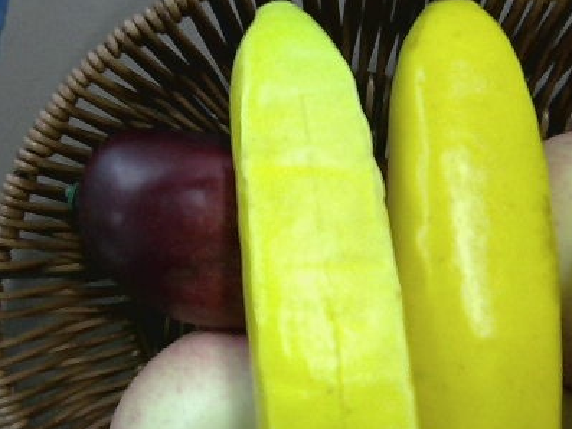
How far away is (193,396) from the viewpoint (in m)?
0.180

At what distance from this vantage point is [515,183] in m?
0.155

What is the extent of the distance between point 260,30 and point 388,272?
0.221 ft

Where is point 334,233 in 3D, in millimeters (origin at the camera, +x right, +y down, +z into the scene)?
(10, 4, 137)

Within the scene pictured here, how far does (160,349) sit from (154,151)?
0.088 m

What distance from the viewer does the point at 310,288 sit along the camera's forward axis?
0.134 meters

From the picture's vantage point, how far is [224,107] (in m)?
0.227

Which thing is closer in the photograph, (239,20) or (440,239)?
(440,239)

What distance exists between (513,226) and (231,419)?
86 mm

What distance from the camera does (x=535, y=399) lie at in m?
0.150

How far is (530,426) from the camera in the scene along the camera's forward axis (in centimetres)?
15.0

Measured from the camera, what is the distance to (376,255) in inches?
5.42

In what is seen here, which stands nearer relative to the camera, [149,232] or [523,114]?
[523,114]

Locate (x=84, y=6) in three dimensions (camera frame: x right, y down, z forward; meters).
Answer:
(-0.073, -0.076, 0.237)

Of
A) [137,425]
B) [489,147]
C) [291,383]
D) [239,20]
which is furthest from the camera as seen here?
[239,20]

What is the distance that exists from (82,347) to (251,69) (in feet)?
0.417

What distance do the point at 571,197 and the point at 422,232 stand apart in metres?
0.049

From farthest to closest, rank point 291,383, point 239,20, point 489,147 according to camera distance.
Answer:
point 239,20
point 489,147
point 291,383

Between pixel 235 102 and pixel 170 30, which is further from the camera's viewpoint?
pixel 170 30

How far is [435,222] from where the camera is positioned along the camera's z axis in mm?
153

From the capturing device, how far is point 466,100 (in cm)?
16.0

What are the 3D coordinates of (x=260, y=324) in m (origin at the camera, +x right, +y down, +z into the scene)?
(-0.005, 0.022, 0.135)

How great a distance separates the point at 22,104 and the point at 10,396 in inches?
4.08
